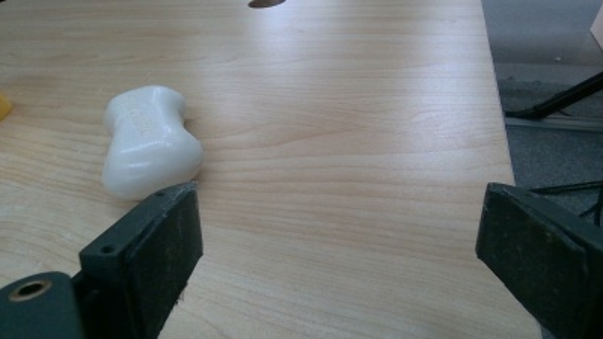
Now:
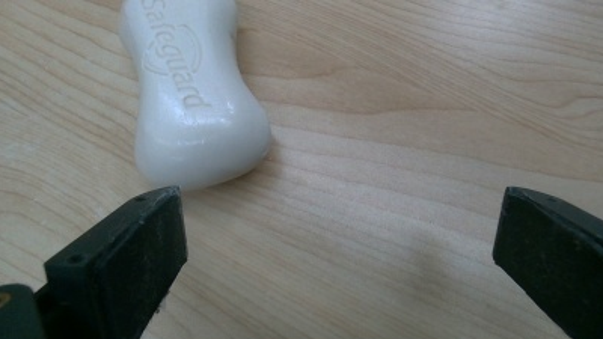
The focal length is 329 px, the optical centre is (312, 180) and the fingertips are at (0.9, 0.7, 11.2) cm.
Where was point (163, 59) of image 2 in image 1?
[130, 119]
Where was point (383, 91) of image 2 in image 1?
[288, 132]
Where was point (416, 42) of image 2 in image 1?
[309, 106]
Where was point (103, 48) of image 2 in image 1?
[91, 144]
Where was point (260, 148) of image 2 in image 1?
[195, 158]
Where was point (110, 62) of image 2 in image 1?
[96, 150]
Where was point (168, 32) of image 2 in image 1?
[135, 107]
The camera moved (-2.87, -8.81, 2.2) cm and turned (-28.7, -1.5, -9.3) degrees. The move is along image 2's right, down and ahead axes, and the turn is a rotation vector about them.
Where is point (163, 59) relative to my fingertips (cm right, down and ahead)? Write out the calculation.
Same point in image 1: (130, 119)
Lens distortion: small
Without the rotation = (130, 119) rotated by (28.7, 1.5, 9.3) degrees = (121, -126)
Shift in y = -126 − 59 = -185 px
Pixels from centre = -126 − 180 = -306 px
Depth = (focal length × move down − pixels from centre × move ahead) / shift = (329 × (-8.81) − (-306) × 2.2) / (-185) = (-2898.49 − (-673.2)) / (-185) = -2225.29 / (-185) = 12.0 cm
Right of the camera = (x − centre x) × depth / focal length = (163 − 312) × 12.0 / 329 = -5.4 cm
Down from the camera = (y − centre y) × depth / focal length = (59 − 180) × 12.0 / 329 = -4.4 cm
Offset = (right, down, depth) − fingertips = (-5.4, -4.4, 12.0) − (0.9, 0.7, 11.2) = (-6.3, -5.1, 0.8) cm
Would the fingertips close on that exact spot? no
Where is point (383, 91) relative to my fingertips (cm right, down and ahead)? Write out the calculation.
Same point in image 1: (288, 132)
Lens distortion: small
Without the rotation = (288, 132) rotated by (28.7, 1.5, 9.3) degrees = (318, -71)
Shift in y = -71 − 91 = -162 px
Pixels from centre = -71 − 180 = -251 px
Depth = (focal length × move down − pixels from centre × move ahead) / shift = (329 × (-8.81) − (-251) × 2.2) / (-162) = (-2898.49 − (-552.2)) / (-162) = -2346.29 / (-162) = 14.5 cm
Right of the camera = (x − centre x) × depth / focal length = (383 − 312) × 14.5 / 329 = 3.1 cm
Down from the camera = (y − centre y) × depth / focal length = (91 − 180) × 14.5 / 329 = -3.9 cm
Offset = (right, down, depth) − fingertips = (3.1, -3.9, 14.5) − (0.9, 0.7, 11.2) = (2.2, -4.6, 3.3) cm
Would the fingertips close on that exact spot? no
